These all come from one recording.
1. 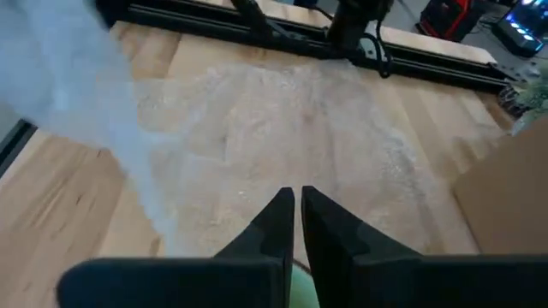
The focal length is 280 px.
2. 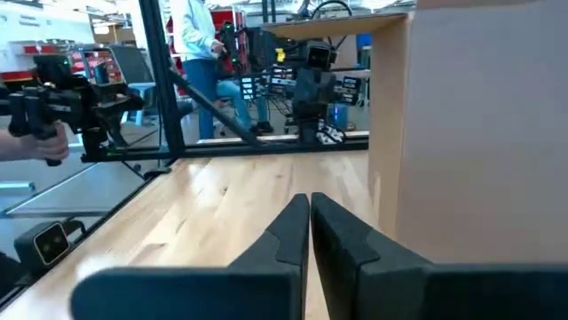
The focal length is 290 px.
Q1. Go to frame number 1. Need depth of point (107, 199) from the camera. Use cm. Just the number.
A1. 23.4

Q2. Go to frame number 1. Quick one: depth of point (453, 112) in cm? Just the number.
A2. 45.5

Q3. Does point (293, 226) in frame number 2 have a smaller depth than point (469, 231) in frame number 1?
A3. Yes.

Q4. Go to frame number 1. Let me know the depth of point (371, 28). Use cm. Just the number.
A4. 49.7

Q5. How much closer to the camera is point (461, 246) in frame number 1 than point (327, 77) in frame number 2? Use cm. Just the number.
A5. 28.4

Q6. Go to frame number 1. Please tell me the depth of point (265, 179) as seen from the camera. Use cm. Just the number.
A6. 28.1

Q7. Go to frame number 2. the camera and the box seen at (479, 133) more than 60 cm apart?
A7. No.

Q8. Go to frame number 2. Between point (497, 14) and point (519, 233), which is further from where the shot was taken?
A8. point (519, 233)

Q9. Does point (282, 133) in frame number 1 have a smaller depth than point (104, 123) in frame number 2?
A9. Yes.

